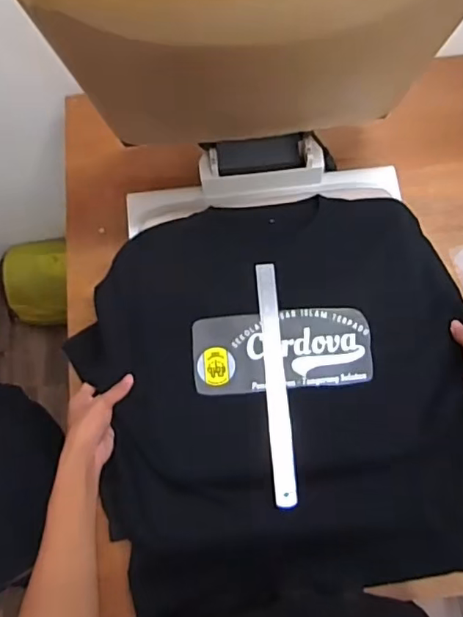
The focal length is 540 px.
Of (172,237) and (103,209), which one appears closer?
(172,237)

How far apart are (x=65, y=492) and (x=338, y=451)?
364 millimetres

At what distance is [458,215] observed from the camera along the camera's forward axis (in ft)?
2.988

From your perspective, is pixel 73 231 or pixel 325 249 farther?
pixel 73 231

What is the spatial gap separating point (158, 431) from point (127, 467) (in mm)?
62

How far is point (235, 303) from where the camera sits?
0.770 metres

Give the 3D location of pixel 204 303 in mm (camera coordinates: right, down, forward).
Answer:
(-38, -7, 768)

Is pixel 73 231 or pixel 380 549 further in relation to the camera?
pixel 73 231

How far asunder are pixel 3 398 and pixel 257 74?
2.674ft

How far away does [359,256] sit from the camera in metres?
0.772

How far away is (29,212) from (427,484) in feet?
5.486

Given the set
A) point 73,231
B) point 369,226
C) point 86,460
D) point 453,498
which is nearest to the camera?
point 86,460

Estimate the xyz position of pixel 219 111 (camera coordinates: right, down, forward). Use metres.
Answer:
(-0.016, -0.263, 0.739)

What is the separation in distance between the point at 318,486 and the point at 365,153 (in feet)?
1.866

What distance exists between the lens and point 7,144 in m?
1.872

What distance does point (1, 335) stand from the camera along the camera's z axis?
1.678 m

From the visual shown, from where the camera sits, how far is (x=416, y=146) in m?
0.940

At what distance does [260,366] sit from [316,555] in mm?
279

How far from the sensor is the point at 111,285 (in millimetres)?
804

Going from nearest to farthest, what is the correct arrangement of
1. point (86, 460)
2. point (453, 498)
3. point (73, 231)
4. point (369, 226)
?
point (86, 460) < point (453, 498) < point (369, 226) < point (73, 231)

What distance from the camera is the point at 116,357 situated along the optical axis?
2.506ft

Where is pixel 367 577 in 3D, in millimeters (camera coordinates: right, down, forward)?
(187, 369, 718)

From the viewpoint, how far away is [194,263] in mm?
772
